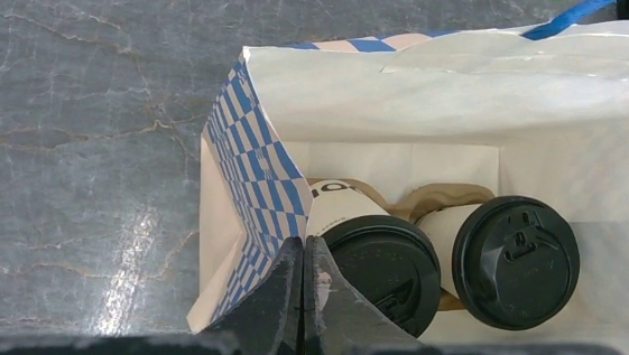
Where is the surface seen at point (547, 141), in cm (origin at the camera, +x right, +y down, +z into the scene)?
(16.6, -2.5, 34.5)

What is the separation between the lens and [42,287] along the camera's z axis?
0.36 metres

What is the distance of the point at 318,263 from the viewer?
0.12m

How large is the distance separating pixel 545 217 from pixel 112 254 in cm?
31.6

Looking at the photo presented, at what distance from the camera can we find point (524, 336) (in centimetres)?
33.4

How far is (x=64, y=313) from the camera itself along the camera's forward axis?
36.4 centimetres

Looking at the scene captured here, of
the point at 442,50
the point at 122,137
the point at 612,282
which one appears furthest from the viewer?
the point at 122,137

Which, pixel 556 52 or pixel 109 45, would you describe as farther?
pixel 109 45

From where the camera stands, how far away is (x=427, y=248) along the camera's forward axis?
0.30 metres

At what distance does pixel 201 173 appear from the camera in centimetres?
39.4

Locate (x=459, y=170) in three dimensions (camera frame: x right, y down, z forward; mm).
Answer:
(126, -6, 423)

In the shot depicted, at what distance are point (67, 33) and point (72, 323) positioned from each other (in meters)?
0.23

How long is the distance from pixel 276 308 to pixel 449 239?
0.847 feet

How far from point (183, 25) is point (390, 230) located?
258mm

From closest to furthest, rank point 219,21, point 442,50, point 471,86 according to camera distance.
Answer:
point 442,50 < point 471,86 < point 219,21

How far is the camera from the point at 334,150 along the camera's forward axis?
407 millimetres

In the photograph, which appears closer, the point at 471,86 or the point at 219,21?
the point at 471,86

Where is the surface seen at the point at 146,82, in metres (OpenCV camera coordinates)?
(-0.139, -0.079, 0.400)

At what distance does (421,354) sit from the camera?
3.3cm

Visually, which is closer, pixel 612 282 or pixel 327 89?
pixel 327 89

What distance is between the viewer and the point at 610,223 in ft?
1.00

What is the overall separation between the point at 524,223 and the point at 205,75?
27.4 centimetres

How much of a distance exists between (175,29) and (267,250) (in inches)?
11.21
